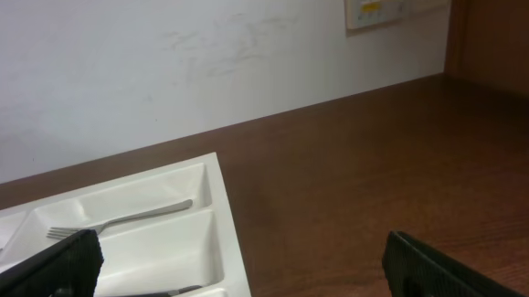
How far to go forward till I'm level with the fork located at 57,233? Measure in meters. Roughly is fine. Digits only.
0.24
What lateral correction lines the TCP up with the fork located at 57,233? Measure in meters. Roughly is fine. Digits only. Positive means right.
-0.25
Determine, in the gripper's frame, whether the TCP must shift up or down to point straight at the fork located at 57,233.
down
